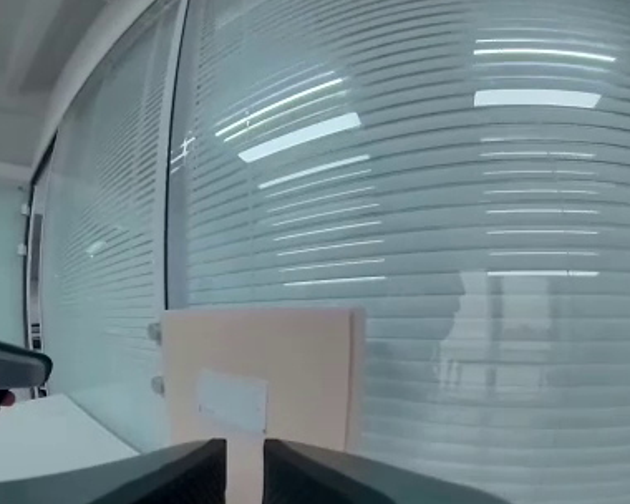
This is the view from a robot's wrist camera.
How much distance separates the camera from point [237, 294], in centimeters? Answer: 33.6 centimeters
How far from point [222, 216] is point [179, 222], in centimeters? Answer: 10.2 centimeters
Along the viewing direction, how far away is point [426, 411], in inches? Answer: 9.0 inches
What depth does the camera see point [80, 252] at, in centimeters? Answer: 57.4 centimeters
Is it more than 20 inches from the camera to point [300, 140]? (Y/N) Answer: N
